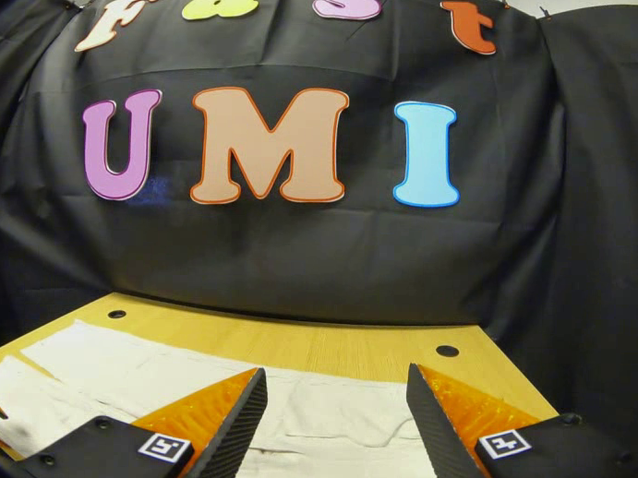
The point at (225, 215) has a depth from the camera of 64.8 cm.
The point at (550, 337) sits 63.5 cm from the camera.
The point at (472, 119) appears at a camera distance of 64.8 cm.
The camera depth at the point at (573, 244) is 61.5 cm.
